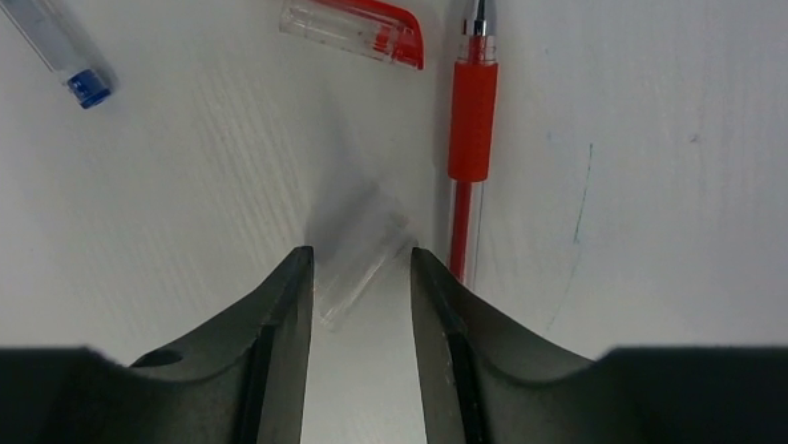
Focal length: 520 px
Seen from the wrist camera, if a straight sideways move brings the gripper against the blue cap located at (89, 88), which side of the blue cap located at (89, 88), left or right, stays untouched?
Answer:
left
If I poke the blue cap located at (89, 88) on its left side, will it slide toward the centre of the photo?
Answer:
yes
